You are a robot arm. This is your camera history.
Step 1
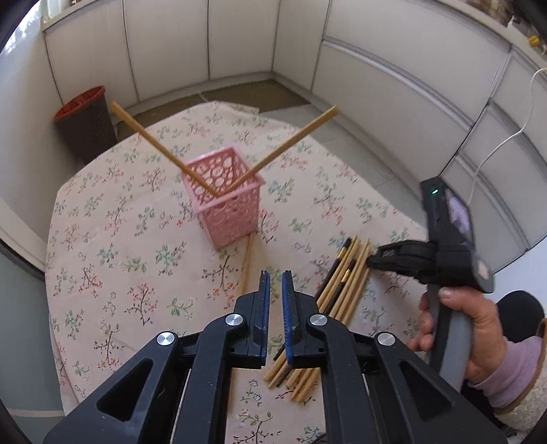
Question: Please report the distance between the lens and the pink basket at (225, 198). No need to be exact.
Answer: about 21 centimetres

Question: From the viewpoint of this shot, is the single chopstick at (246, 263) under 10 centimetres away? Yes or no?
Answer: no

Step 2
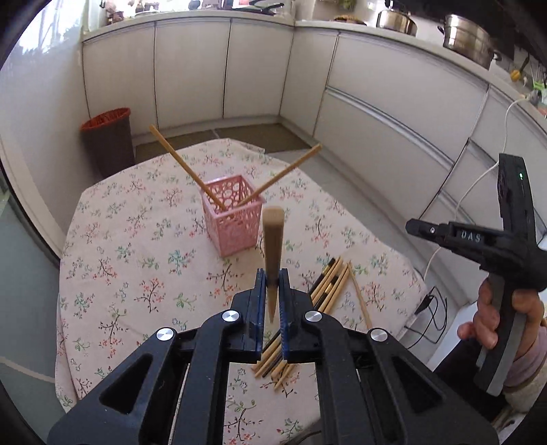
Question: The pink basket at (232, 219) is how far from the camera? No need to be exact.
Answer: about 27 centimetres

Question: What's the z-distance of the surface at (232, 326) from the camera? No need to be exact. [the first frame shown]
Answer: about 7 centimetres

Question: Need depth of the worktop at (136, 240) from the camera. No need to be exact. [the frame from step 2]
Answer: about 32 centimetres

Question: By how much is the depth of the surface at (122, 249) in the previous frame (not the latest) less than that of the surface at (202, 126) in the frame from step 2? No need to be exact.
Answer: 88 centimetres

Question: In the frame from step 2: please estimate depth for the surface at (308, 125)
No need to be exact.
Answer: about 111 centimetres

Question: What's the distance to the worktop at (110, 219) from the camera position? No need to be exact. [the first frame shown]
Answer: about 29 centimetres

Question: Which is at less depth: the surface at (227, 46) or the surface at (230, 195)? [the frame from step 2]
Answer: the surface at (230, 195)

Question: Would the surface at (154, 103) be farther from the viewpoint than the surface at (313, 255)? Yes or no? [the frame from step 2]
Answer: yes

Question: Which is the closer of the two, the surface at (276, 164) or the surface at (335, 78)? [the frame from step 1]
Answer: the surface at (276, 164)

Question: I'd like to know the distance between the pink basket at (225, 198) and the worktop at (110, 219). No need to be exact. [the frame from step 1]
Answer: about 24 centimetres

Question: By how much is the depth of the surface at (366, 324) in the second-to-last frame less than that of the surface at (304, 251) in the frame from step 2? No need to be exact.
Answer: 12 centimetres

